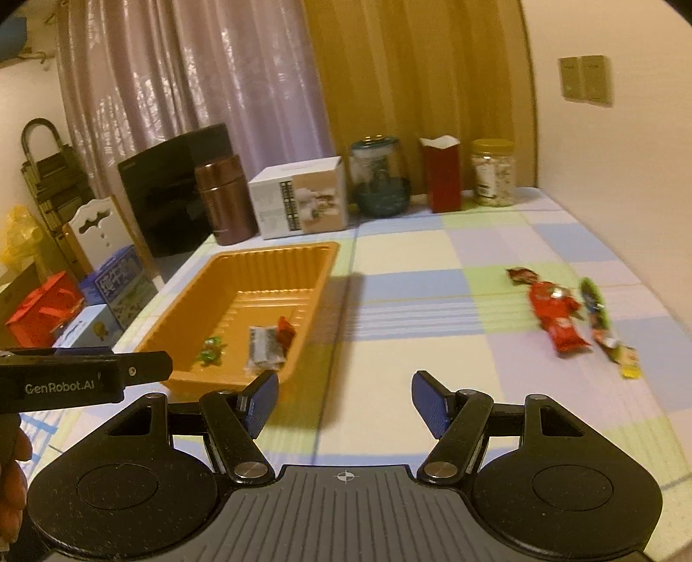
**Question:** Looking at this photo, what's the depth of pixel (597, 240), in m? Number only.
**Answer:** 0.448

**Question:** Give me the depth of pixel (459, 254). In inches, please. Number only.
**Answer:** 19.4

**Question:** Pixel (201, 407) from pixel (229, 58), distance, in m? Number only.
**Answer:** 1.756

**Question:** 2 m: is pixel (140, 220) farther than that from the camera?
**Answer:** Nope

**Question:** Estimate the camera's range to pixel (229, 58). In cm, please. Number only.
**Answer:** 120.8

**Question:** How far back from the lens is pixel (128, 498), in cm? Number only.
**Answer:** 4.1

